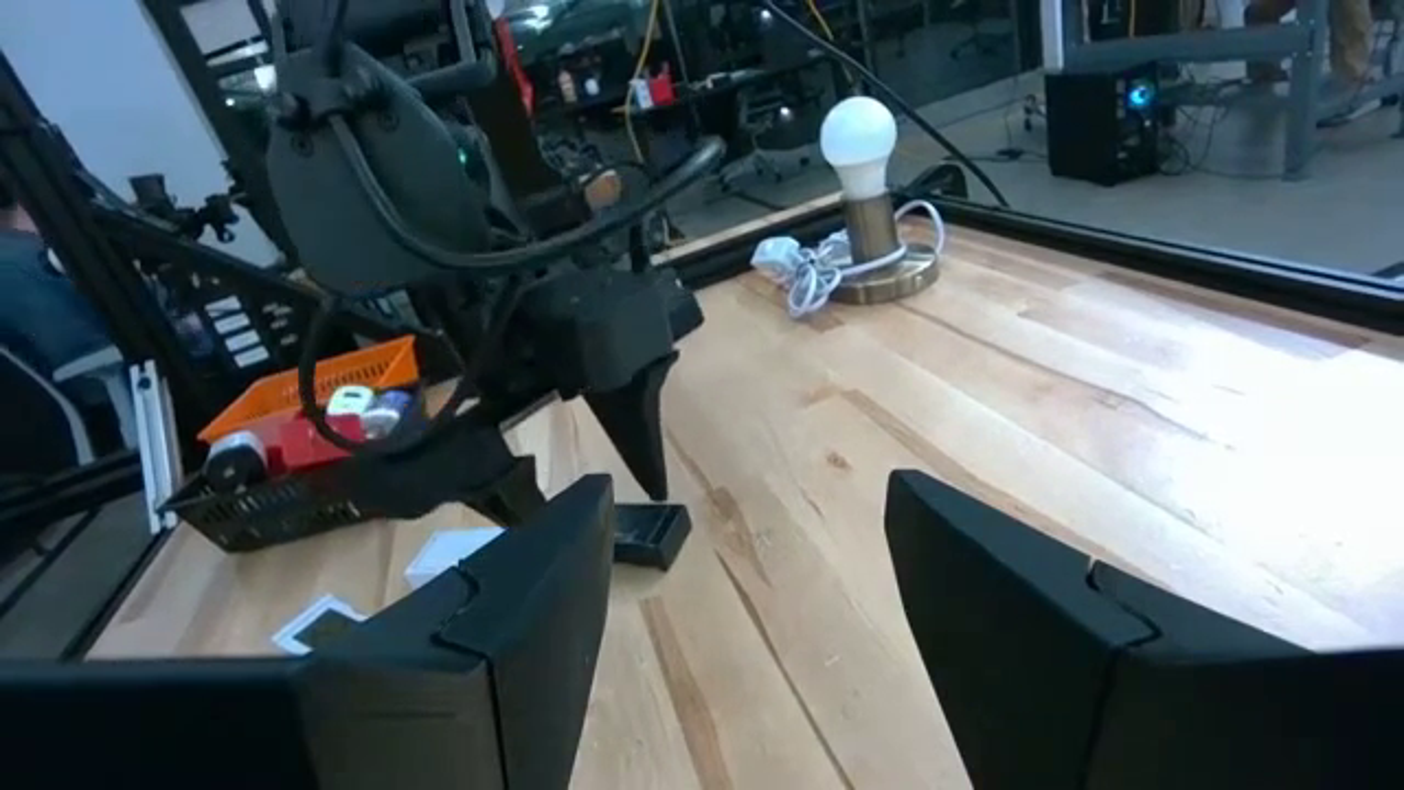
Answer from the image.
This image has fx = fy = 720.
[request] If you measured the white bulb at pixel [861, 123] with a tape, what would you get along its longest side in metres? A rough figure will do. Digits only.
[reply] 0.08
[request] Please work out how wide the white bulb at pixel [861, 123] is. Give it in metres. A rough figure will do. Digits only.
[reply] 0.06
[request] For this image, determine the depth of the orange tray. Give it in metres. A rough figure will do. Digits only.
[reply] 0.63
